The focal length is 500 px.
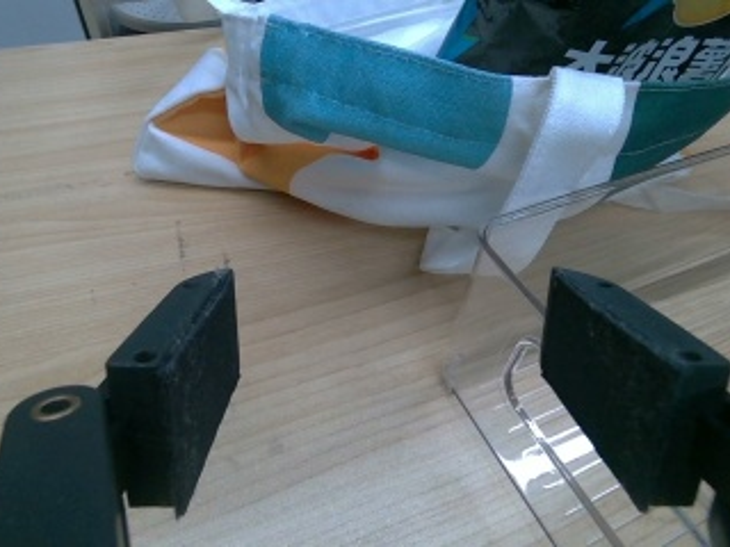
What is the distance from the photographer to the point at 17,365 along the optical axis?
201mm

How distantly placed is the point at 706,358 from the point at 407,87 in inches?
5.08

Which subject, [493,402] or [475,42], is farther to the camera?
[475,42]

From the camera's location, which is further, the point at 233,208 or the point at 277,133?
the point at 233,208

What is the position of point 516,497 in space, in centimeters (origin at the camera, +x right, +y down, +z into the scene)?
(5.5, 8.2, 18.4)

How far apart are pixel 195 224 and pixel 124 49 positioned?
240mm

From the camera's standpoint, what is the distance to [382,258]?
0.850 ft

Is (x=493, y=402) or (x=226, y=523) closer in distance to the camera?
(x=226, y=523)

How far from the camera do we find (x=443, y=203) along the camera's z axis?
213mm

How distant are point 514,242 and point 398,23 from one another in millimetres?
242

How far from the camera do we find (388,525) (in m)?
0.173

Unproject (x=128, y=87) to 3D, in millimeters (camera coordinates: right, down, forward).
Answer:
(-177, -139, 360)

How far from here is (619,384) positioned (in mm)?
81

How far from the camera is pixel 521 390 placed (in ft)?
0.702

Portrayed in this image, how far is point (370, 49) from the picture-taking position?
0.169m

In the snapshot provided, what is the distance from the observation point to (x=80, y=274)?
0.236m

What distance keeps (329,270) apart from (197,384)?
0.175 m

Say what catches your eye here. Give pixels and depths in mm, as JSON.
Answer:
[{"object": "bag", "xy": [382, 103], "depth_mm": 174}]
